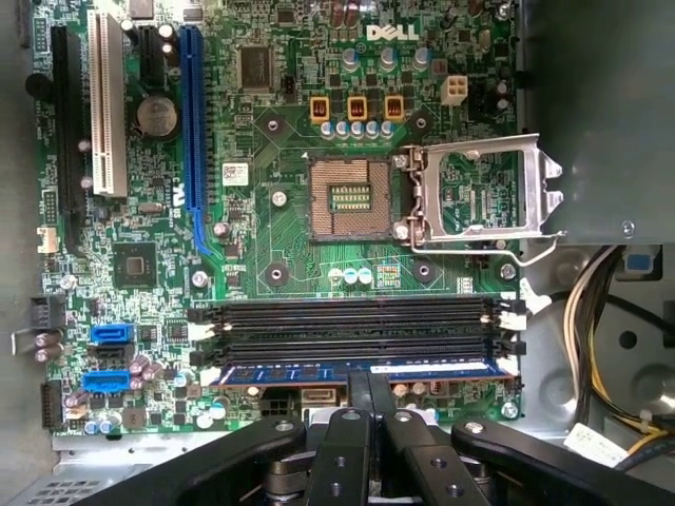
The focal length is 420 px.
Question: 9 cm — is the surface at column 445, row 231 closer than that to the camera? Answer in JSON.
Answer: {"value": false}

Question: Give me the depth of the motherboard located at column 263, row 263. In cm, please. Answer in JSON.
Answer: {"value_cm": 21.2}

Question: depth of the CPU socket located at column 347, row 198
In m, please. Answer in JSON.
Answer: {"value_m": 0.211}

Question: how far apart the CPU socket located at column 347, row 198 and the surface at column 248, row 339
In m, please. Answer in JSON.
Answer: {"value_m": 0.087}

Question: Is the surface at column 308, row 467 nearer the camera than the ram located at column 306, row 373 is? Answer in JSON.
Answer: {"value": true}

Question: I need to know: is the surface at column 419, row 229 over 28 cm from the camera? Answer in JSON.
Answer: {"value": false}

